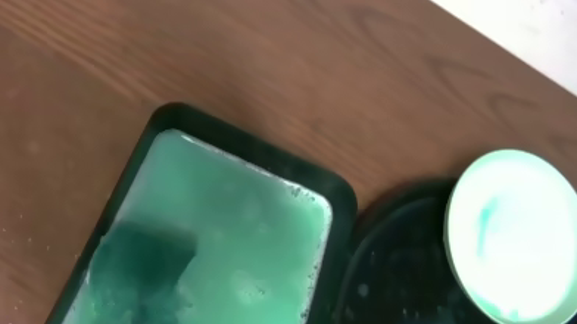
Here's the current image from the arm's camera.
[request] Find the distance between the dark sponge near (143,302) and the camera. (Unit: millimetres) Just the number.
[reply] 345
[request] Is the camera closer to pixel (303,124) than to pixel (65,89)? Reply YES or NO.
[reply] NO.
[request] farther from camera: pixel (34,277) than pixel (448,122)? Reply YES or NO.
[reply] NO.
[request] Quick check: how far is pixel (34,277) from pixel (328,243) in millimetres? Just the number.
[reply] 232
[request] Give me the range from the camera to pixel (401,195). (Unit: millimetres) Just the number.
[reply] 473
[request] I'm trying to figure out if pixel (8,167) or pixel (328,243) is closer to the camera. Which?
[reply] pixel (8,167)
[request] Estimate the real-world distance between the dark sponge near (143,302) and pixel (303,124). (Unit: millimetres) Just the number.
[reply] 227
